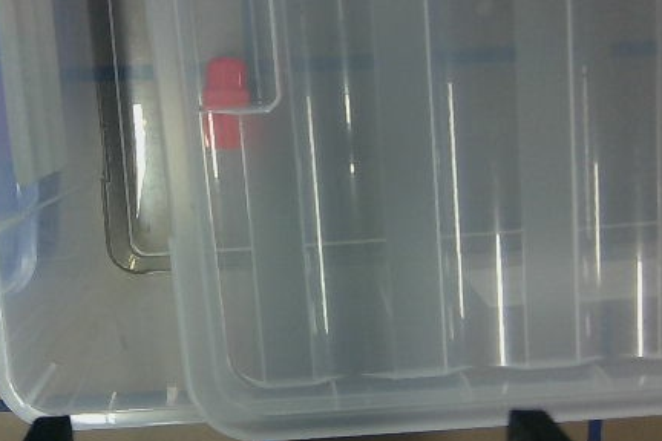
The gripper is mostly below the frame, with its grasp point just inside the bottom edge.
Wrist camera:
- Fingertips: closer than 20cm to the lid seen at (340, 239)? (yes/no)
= No
